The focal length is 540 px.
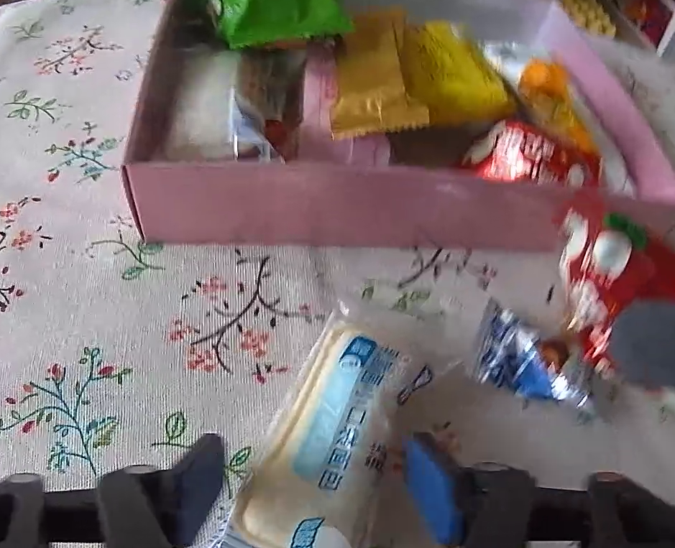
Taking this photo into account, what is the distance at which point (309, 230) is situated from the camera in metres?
0.21

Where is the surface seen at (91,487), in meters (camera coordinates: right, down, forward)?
(-0.082, 0.070, 0.156)

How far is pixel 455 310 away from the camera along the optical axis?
217 millimetres

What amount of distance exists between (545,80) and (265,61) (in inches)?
5.30

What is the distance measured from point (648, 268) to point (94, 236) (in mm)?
202

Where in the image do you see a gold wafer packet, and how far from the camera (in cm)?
(372, 75), 22.3 cm

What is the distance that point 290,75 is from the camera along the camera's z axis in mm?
250

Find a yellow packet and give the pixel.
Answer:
(455, 70)

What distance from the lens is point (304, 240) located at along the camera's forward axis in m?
0.22

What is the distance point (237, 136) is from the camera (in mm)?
199

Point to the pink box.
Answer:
[321,206]

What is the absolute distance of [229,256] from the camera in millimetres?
214

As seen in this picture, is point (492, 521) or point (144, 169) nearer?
point (492, 521)

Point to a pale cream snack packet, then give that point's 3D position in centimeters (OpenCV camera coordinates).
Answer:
(321, 449), at (-0.4, 4.7, 13.8)

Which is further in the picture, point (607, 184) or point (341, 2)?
point (341, 2)

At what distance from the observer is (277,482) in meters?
0.13

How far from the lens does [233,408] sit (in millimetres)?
178

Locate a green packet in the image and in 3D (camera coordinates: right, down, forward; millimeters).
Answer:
[278,8], at (-26, -124, 227)

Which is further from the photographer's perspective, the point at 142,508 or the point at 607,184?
the point at 607,184

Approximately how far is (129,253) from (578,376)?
0.18m

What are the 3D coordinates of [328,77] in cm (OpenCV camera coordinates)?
(-0.4, -9.3, 24.2)

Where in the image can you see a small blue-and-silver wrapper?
(523,363)
